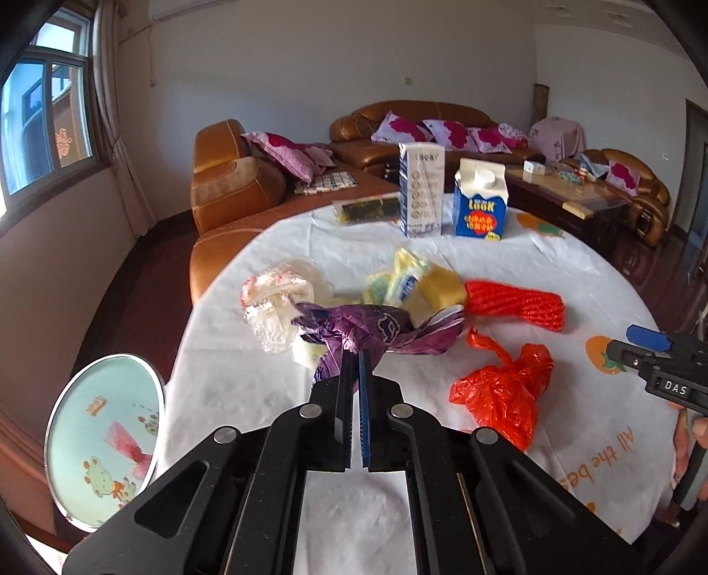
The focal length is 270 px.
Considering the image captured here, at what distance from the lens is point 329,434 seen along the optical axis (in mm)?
76

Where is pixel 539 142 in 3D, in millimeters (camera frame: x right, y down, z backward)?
(2612, -2097, -2779)

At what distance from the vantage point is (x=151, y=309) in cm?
130.6

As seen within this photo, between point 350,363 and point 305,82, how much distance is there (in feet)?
9.172

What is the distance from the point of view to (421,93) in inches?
94.80

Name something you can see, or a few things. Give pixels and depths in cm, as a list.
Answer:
- purple wrapper [376, 327]: 14.2 cm
- bench [546, 188]: 119.4 cm
- white bag [279, 305]: 18.3 cm

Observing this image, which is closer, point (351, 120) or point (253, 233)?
point (253, 233)

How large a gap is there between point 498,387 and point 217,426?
18.6 centimetres

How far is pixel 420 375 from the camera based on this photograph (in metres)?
0.204

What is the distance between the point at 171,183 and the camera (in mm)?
1991

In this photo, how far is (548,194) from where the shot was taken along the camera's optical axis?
111.0 centimetres

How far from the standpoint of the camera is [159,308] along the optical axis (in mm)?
1313

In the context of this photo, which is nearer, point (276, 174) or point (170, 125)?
point (276, 174)

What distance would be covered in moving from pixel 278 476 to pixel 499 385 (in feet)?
0.445

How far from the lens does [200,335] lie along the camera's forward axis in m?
0.234

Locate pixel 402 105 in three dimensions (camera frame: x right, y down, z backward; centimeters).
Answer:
(47.8, -184.4, -224.3)

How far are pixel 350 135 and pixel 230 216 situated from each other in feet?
5.287

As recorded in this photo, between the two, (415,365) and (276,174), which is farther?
(276,174)
